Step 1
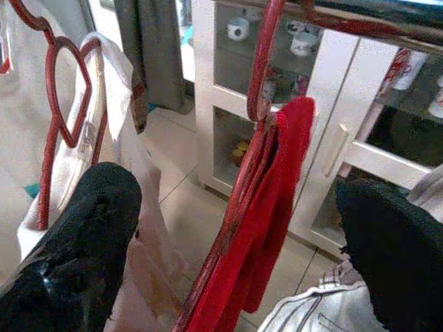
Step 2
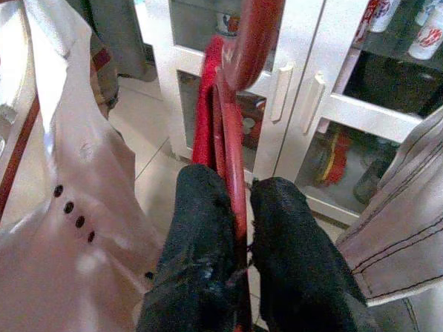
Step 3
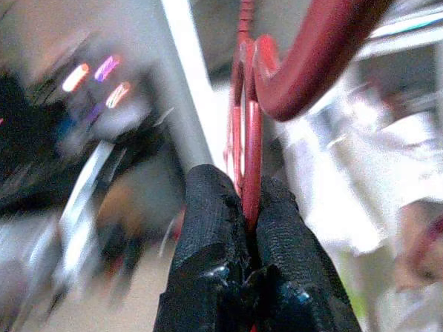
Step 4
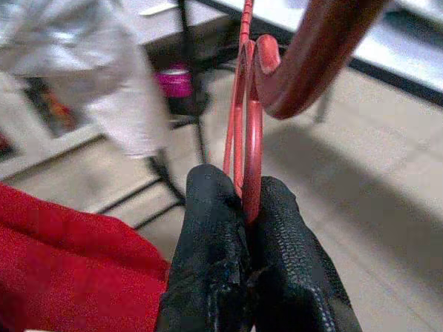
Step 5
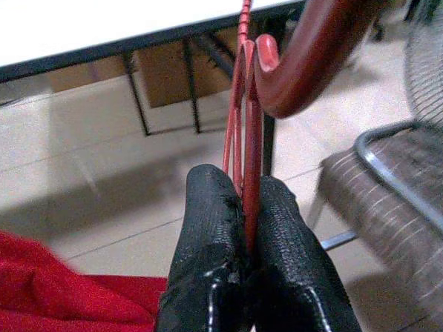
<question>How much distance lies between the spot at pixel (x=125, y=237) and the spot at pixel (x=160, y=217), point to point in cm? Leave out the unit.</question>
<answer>12.9</answer>
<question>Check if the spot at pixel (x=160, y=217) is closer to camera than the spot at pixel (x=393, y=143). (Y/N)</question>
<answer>N</answer>
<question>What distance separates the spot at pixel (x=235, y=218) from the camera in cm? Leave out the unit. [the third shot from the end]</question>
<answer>6.8</answer>
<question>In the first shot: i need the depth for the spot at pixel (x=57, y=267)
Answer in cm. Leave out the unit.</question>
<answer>5.9</answer>
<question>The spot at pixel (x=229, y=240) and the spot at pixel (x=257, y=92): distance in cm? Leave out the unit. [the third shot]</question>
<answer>3.2</answer>
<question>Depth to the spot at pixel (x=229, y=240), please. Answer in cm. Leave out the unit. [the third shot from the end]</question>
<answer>6.2</answer>
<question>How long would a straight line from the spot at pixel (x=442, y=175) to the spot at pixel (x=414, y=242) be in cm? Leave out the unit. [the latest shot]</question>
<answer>16.0</answer>
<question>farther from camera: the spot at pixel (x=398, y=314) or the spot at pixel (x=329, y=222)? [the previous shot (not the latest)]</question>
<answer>spot at pixel (x=329, y=222)</answer>
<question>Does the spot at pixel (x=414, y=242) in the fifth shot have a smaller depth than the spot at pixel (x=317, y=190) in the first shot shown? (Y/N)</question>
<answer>Y</answer>
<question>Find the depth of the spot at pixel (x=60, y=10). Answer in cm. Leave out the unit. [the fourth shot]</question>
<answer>46.1</answer>
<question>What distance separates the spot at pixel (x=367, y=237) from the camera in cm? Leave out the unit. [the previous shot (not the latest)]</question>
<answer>92.1</answer>
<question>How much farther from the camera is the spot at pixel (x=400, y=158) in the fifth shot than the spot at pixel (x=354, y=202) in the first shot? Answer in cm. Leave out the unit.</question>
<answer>50.4</answer>
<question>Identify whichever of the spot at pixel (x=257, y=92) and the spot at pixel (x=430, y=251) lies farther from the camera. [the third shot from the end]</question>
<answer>spot at pixel (x=430, y=251)</answer>
